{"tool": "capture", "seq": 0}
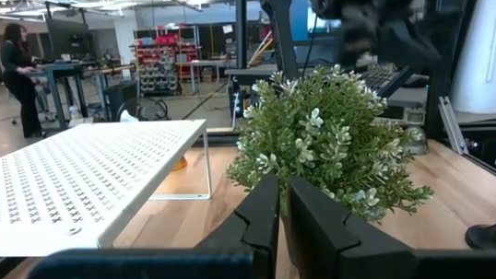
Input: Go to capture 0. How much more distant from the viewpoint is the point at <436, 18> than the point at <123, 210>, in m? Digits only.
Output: 0.13
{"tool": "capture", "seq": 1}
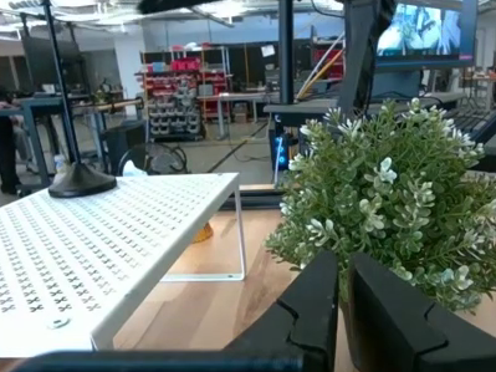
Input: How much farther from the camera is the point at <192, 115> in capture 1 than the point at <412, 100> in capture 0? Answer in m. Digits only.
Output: 3.35
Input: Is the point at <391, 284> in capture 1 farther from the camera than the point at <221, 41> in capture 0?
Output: No
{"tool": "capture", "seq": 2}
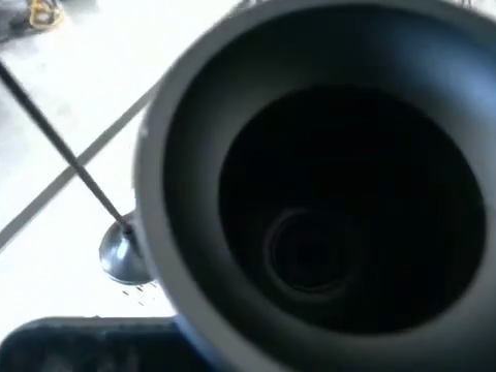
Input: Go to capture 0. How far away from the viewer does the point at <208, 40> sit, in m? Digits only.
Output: 4.10
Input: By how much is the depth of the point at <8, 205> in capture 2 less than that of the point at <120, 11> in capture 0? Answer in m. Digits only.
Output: 2.37
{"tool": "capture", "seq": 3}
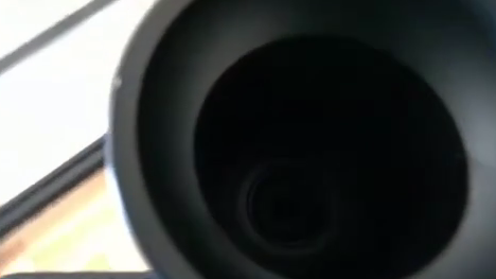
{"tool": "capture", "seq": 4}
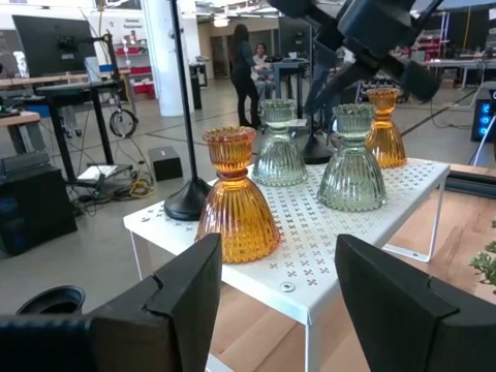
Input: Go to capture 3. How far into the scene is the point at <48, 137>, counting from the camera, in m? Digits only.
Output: 0.33
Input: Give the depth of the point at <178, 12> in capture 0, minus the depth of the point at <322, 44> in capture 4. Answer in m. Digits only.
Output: 3.70
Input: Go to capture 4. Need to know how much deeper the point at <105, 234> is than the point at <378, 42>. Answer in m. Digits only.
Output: 2.11
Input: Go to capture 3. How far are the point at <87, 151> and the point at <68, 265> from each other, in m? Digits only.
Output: 0.10
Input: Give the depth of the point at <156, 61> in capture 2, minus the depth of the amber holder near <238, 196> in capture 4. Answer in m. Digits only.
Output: 1.80
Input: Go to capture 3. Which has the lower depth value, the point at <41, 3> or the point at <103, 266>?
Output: point at <103, 266>
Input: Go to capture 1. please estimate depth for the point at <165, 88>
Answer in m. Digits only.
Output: 4.10
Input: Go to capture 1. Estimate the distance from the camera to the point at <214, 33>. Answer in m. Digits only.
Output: 4.16
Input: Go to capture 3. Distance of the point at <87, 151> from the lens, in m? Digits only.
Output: 0.31
